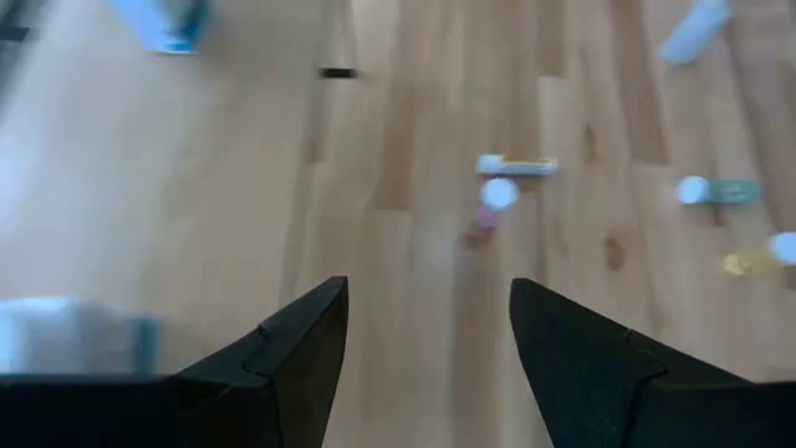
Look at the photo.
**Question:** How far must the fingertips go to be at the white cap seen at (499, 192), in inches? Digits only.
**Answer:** 9.4

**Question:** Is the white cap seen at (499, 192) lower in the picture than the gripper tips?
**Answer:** no

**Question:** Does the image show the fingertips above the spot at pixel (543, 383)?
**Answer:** yes

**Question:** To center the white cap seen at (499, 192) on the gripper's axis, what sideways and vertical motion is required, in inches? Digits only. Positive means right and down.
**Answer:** 2.8, 1.2

